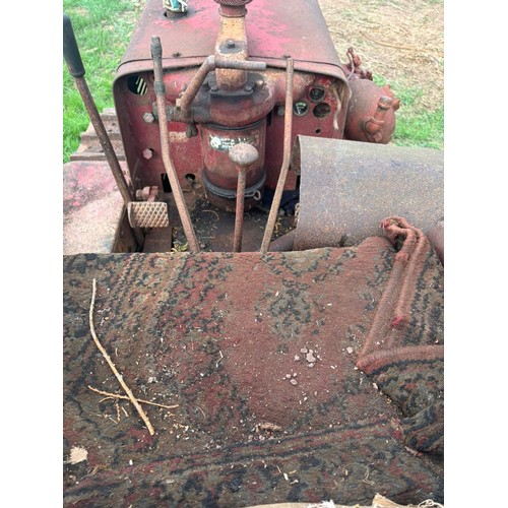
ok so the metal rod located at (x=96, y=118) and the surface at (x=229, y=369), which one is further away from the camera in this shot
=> the metal rod located at (x=96, y=118)
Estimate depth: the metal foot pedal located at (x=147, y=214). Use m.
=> 1.702 meters
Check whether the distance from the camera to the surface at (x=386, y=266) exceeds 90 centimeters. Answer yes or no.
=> yes
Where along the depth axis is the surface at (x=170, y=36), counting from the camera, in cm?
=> 173.1 centimeters
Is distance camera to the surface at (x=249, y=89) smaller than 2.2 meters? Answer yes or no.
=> yes
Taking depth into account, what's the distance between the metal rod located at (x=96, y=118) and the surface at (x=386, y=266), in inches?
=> 26.9 inches
